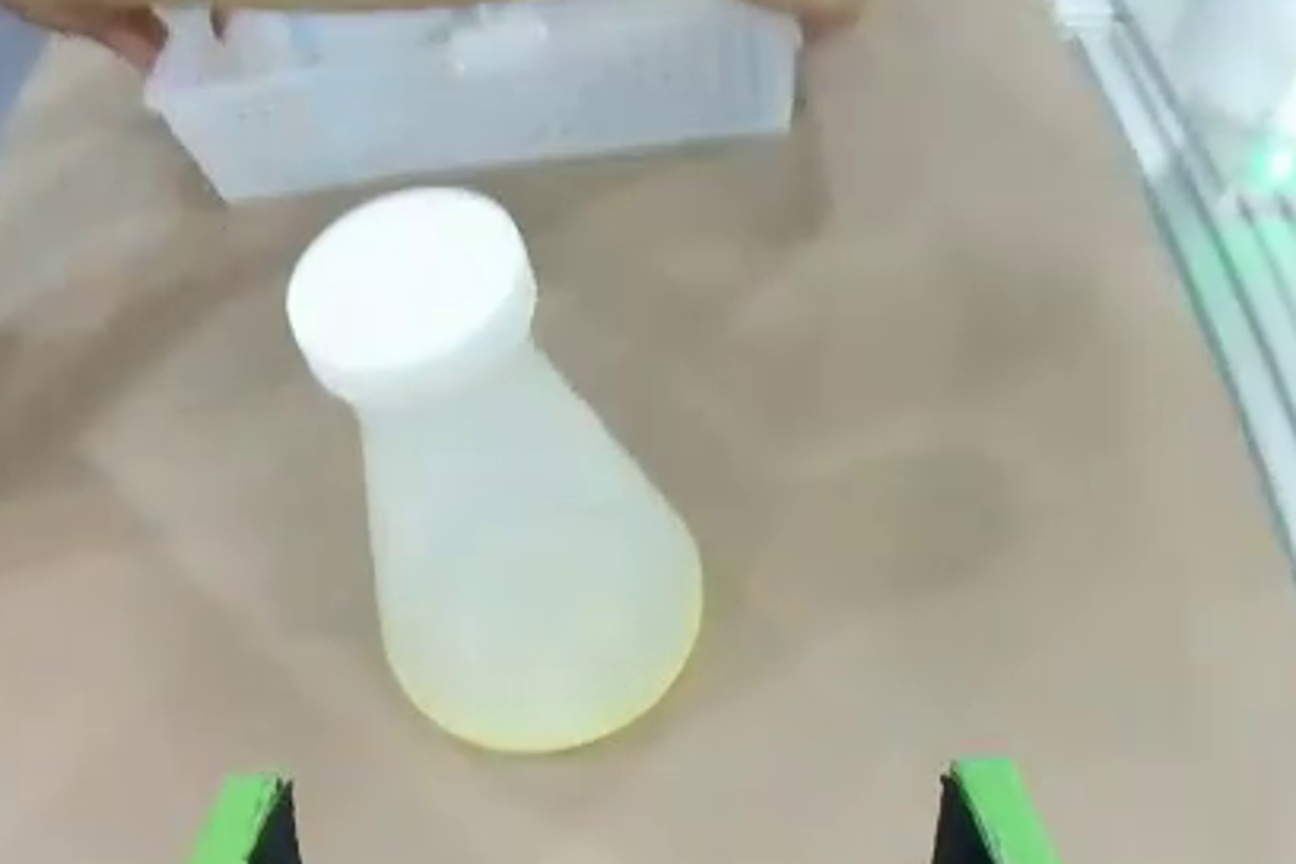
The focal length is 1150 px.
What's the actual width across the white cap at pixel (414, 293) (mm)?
about 51 millimeters
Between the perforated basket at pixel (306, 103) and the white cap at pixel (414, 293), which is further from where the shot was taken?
the perforated basket
